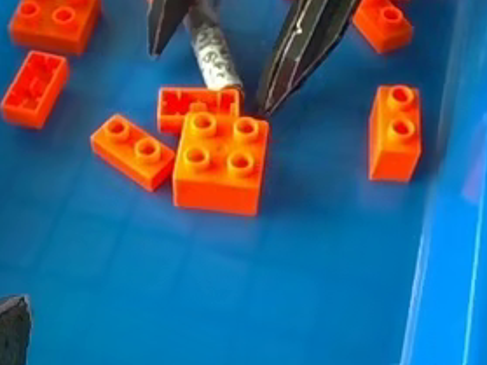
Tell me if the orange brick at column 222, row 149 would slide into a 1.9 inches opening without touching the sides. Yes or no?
yes
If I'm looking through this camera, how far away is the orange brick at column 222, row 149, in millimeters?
It's about 237 millimeters away.
